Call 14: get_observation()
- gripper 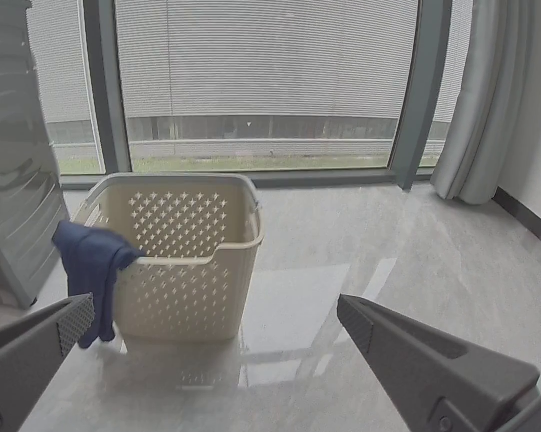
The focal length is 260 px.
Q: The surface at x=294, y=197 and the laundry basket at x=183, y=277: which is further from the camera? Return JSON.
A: {"result": "surface at x=294, y=197"}
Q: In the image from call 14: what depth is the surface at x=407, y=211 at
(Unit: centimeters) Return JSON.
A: {"result_cm": 124.5}
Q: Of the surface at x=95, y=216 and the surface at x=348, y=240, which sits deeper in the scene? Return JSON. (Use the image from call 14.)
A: {"result": "surface at x=348, y=240"}
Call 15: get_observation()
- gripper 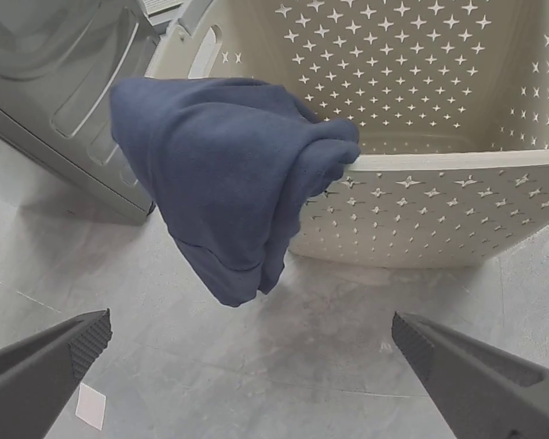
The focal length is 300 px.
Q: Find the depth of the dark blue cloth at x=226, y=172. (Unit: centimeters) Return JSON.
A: {"result_cm": 14.1}
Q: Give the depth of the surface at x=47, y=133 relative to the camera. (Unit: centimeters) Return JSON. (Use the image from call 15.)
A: {"result_cm": 33.7}
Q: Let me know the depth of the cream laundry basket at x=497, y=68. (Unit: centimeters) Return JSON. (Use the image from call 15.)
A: {"result_cm": 30.8}
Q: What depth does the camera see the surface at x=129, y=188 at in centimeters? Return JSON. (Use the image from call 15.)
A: {"result_cm": 51.3}
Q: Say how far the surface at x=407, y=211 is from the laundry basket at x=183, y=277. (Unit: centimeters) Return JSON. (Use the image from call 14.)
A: {"result_cm": 114.2}
